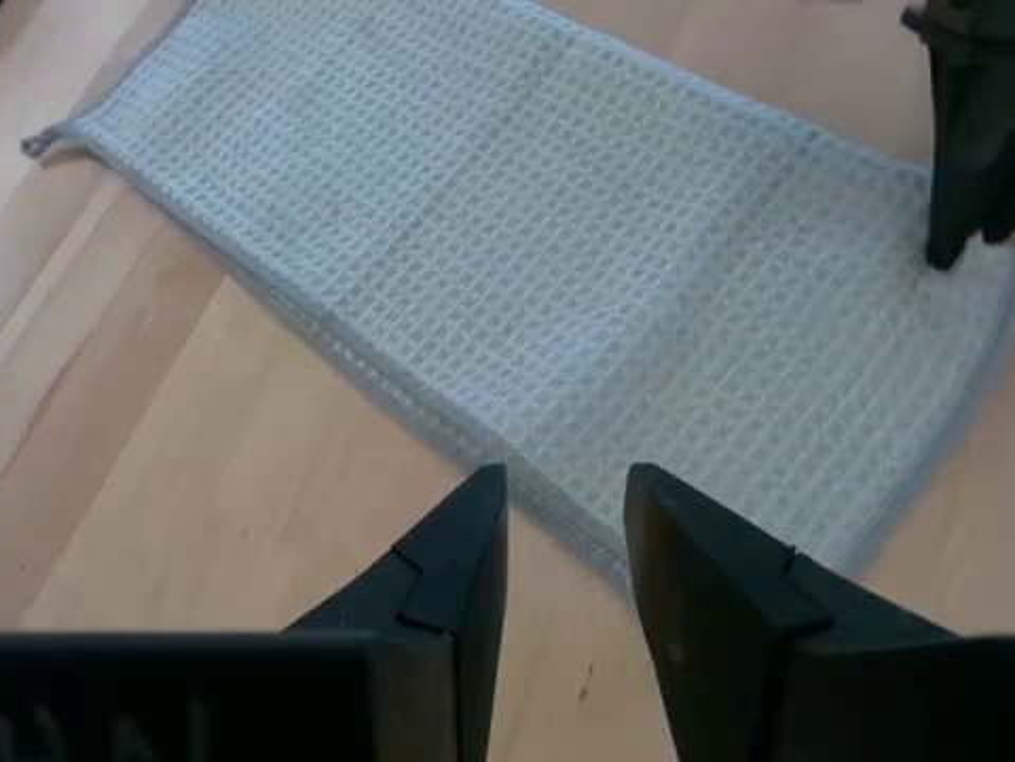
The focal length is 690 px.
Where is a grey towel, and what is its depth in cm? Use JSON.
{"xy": [533, 278], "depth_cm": 26.2}
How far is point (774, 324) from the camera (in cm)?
23.8
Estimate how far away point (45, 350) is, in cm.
30.0
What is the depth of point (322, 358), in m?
0.269
